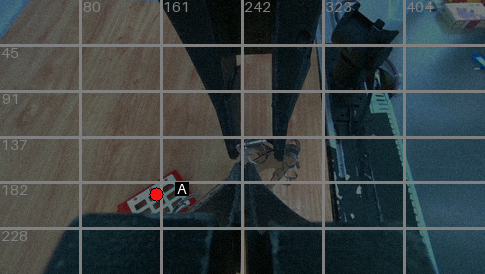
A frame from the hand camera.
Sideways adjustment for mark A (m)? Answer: 0.128 metres to the left.
